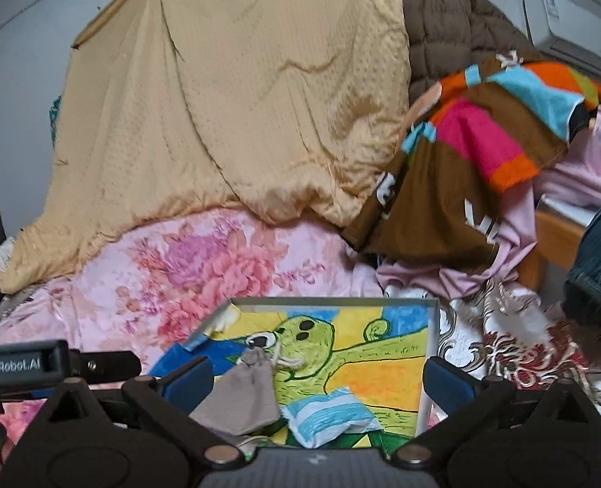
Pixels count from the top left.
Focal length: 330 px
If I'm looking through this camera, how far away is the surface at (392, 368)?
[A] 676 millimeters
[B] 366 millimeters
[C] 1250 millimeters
[B] 366 millimeters
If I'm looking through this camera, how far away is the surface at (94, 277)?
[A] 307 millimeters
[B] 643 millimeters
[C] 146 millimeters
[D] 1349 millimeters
[B] 643 millimeters
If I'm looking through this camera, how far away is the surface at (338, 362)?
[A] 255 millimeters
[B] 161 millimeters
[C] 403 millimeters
[C] 403 millimeters
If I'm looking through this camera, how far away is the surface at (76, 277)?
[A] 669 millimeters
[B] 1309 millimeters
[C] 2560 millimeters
[A] 669 millimeters
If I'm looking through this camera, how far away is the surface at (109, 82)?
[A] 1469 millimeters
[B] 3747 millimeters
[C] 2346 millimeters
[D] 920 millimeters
[D] 920 millimeters
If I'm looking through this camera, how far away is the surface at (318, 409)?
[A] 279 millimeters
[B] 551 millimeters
[A] 279 millimeters
